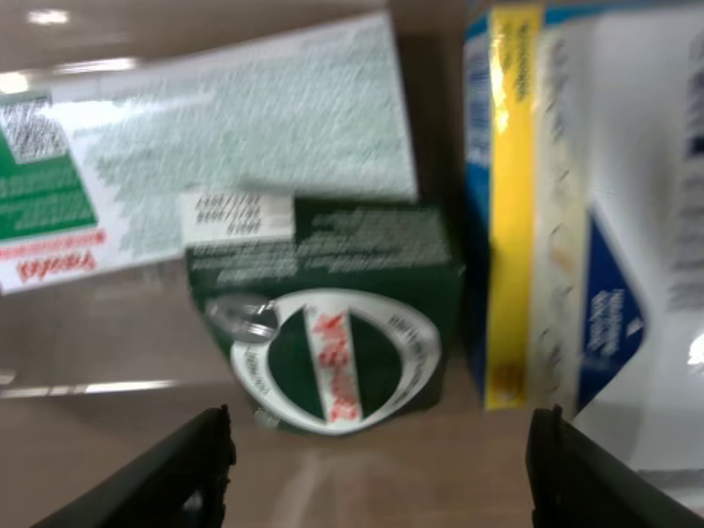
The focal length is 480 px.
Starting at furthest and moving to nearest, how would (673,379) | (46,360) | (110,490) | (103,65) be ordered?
1. (46,360)
2. (103,65)
3. (673,379)
4. (110,490)

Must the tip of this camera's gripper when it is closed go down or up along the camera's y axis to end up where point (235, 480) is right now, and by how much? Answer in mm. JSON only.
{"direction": "down", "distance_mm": 54}

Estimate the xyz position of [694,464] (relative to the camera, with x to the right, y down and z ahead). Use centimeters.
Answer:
(7.3, 4.3, 9.6)

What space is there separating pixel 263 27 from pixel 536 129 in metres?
0.09

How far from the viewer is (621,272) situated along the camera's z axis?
81mm

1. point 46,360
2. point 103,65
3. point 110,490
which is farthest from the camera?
point 46,360

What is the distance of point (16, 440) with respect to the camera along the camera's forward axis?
0.634ft

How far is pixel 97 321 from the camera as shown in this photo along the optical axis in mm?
175

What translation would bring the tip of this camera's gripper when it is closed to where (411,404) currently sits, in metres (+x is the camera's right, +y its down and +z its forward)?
(0.011, 0.004, 0.032)

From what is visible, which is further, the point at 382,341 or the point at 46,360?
the point at 46,360

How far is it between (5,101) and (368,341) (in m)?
0.11

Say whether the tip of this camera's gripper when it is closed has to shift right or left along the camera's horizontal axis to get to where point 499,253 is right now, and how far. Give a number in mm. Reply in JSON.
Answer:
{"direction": "right", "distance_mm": 31}

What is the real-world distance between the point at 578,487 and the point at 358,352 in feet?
0.19

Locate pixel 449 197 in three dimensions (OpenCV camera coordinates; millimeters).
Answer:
(32, -22, 154)

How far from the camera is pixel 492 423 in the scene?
181 mm

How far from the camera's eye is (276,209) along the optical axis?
0.382 feet

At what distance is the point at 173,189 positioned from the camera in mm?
125

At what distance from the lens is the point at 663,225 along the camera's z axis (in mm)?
76

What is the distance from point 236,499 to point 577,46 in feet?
0.65

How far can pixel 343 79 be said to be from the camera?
11.7cm

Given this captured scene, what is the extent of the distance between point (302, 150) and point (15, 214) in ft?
0.25

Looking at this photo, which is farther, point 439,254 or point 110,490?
point 439,254

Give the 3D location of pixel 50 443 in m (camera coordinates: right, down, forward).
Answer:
(-0.118, 0.071, 0.193)

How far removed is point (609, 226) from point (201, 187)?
0.10m

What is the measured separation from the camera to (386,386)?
12.2 centimetres

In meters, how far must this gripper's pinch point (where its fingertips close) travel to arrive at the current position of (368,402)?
0.03

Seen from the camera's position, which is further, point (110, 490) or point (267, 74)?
point (267, 74)
